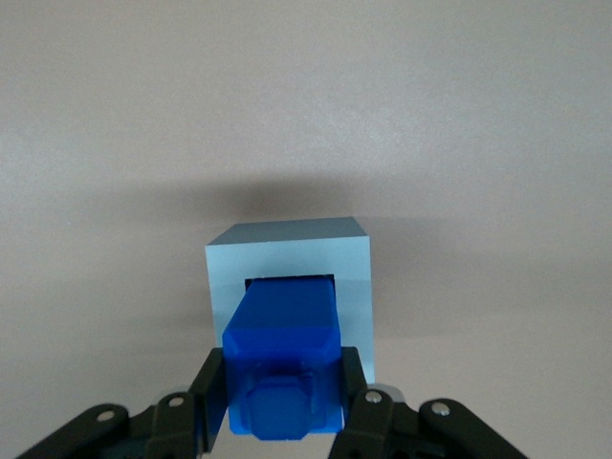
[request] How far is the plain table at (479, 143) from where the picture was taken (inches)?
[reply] 10.6
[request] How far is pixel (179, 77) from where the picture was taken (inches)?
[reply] 10.3
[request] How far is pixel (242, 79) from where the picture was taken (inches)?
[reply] 10.3
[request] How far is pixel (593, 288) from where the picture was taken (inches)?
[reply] 11.3
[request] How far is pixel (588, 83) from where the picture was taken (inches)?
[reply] 10.4
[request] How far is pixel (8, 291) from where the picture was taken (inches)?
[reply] 11.3
